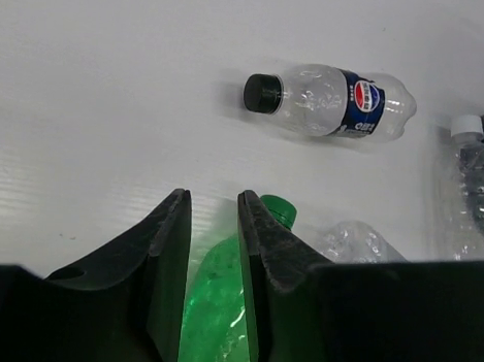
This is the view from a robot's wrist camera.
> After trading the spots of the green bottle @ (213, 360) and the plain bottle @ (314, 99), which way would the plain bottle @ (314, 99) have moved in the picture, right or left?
left
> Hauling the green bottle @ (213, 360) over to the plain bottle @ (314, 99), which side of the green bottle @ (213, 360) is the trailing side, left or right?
left
